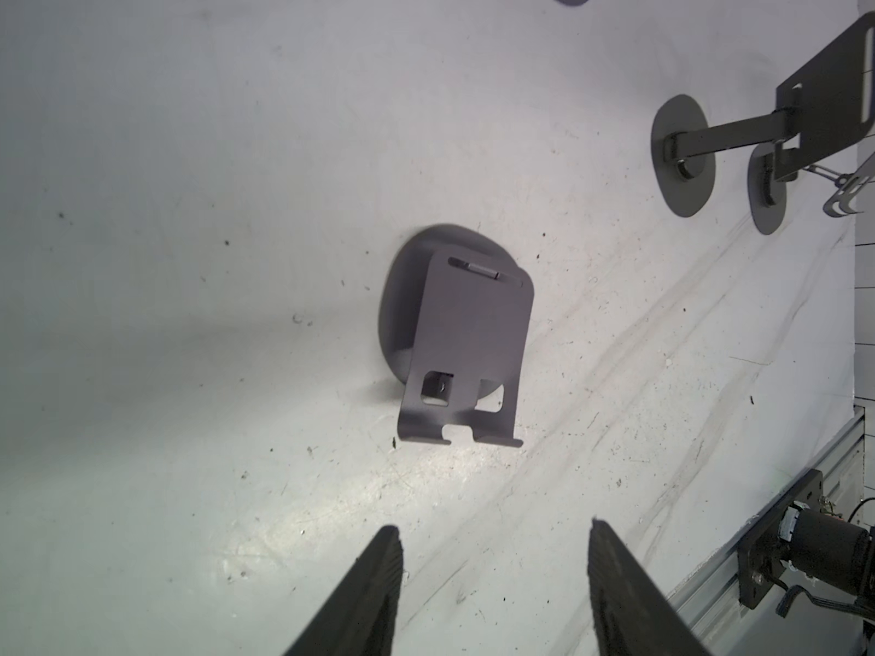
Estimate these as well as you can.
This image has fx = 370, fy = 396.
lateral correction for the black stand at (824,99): Right.
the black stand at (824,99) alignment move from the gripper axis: 0.193 m to the right and 0.103 m up.
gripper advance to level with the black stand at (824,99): 0.177 m.
